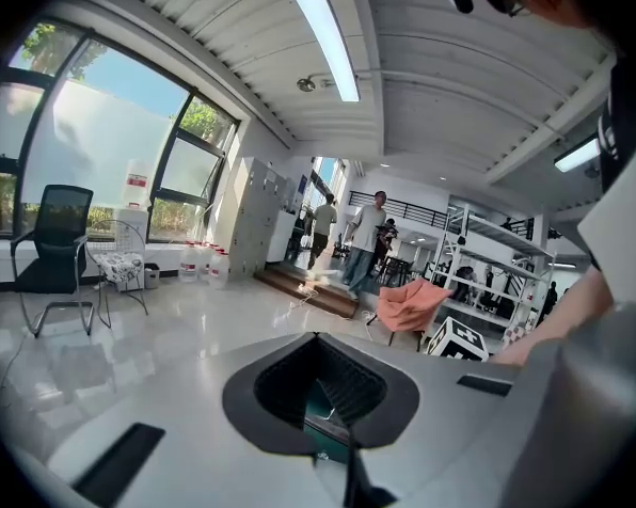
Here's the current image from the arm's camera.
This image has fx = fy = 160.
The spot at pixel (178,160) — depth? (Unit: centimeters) 152.6 centimeters
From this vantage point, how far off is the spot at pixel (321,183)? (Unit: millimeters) 4910 millimeters
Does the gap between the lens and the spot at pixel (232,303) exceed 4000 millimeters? Nope
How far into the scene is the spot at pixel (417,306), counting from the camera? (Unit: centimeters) 160.5 centimeters
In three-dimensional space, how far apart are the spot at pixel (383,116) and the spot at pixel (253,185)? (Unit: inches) 75.0 inches
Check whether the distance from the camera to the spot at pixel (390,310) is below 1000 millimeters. Nope
